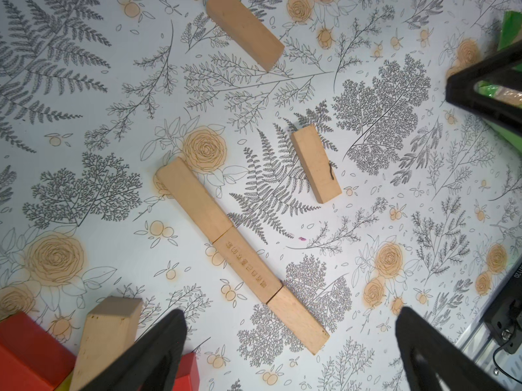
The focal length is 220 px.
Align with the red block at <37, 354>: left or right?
left
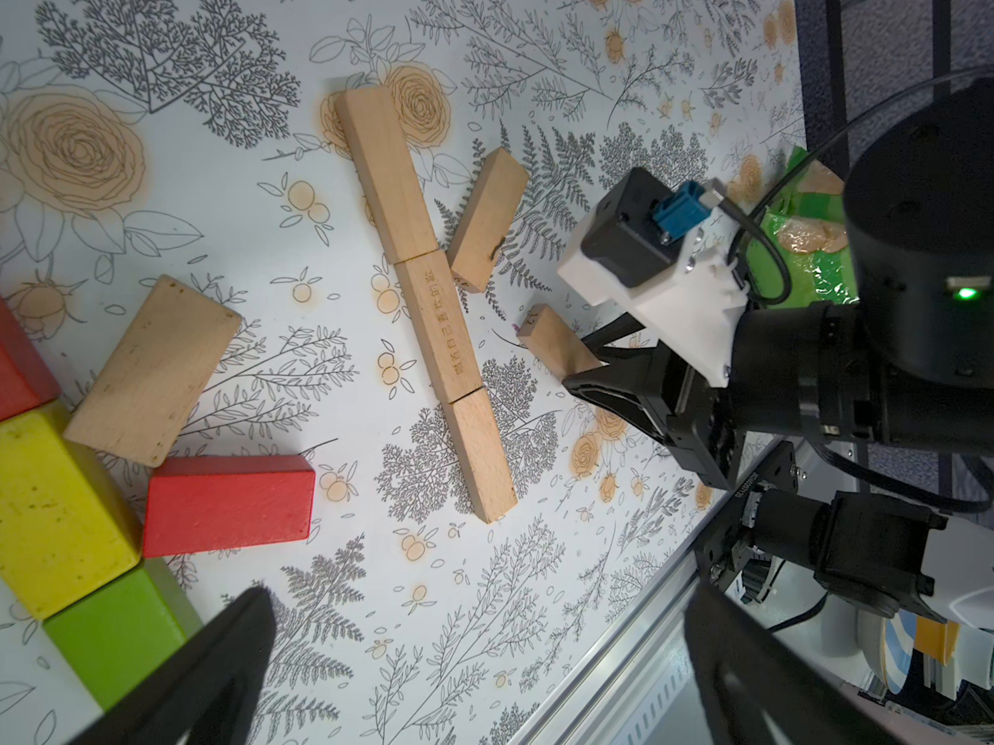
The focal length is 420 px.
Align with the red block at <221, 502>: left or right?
left
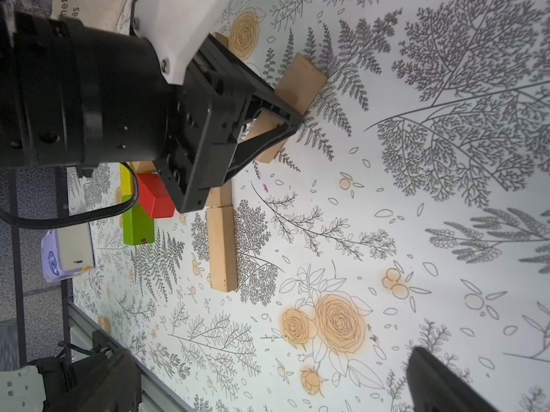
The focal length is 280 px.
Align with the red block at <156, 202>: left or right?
left
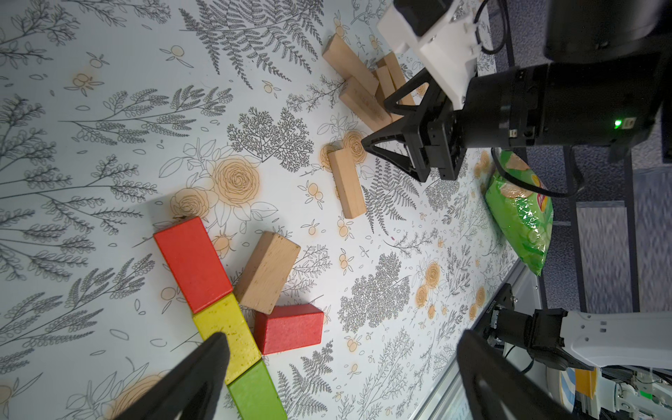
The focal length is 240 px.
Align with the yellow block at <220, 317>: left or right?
left
